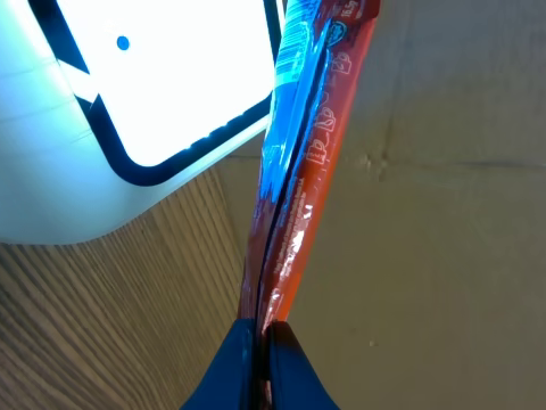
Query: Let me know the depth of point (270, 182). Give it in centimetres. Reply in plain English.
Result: 9.4 centimeters.
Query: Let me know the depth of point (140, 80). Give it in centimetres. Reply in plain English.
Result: 11.2 centimeters.
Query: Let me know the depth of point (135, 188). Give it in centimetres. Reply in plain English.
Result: 11.8 centimeters.
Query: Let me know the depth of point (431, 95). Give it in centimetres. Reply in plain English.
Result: 20.4 centimeters.
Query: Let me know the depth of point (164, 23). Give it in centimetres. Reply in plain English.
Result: 11.3 centimeters.
